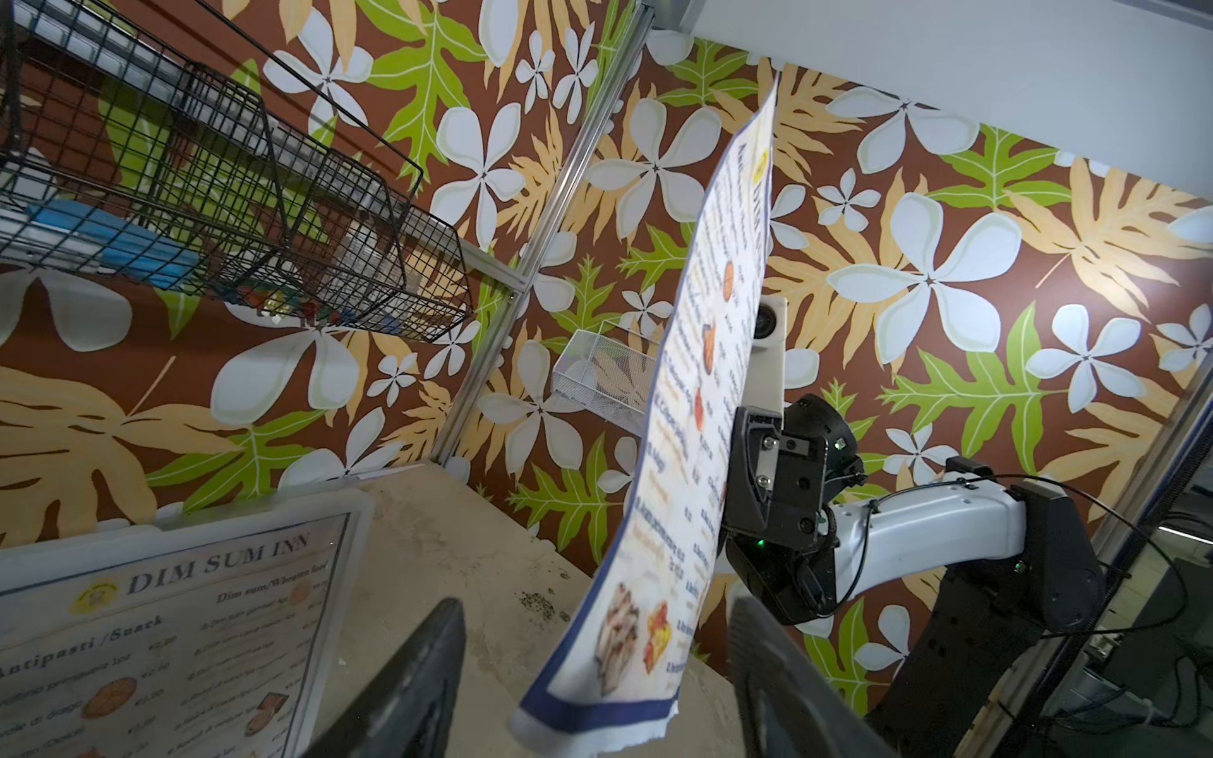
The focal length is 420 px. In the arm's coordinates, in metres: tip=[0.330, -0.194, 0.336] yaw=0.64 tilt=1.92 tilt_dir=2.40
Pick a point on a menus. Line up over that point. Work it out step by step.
Menus: at (600, 701)
Where the gripper would land: (604, 614)
Error right in the picture ≈ 0.006 m
Error up in the picture ≈ -0.003 m
Picture right, in the arm's axes = (cos(yaw), sin(yaw)) = (cos(0.64), sin(0.64)) = (0.802, 0.597)
Picture up, in the arm's axes = (-sin(yaw), cos(yaw)) = (-0.597, 0.802)
Move = error right · picture right + error up · picture up = 0.006 · (0.802, 0.597) + (-0.003) · (-0.597, 0.802) = (0.007, 0.001) m
Goal = tip + move = (0.330, -0.194) + (0.007, 0.001) = (0.337, -0.193) m
Length of the move = √(0.007² + 0.001²) = 0.007 m
Lined up before moving (within 0.02 m)? 0.007 < 0.02, so yes
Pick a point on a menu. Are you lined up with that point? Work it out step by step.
Menu: at (162, 654)
Where the gripper would land: (604, 614)
Error right in the picture ≈ -0.151 m
Error up in the picture ≈ 0.095 m, after correcting for the viewing angle (in raw pixels, the point is below the landing spot)
Picture right, in the arm's axes = (cos(yaw), sin(yaw)) = (cos(0.64), sin(0.64)) = (0.802, 0.597)
Picture up, in the arm's axes = (-sin(yaw), cos(yaw)) = (-0.597, 0.802)
Move = error right · picture right + error up · picture up = -0.151 · (0.802, 0.597) + 0.095 · (-0.597, 0.802) = (-0.178, -0.014) m
Goal = tip + move = (0.330, -0.194) + (-0.178, -0.014) = (0.152, -0.208) m
Length of the move = √((-0.178)² + (-0.014)²) = 0.179 m
Lined up (within 0.02 m)? 0.179 ≥ 0.02, so no
